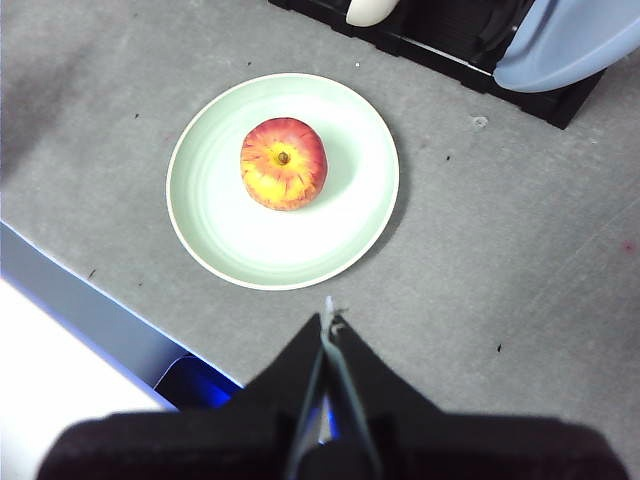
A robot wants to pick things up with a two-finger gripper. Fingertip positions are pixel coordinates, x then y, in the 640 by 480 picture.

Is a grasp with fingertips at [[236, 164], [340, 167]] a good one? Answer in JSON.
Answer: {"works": true}

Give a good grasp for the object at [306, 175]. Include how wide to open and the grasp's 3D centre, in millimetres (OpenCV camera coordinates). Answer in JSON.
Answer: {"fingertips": [[236, 191], [337, 149]], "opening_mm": 90, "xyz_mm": [-34, -56, 370]}

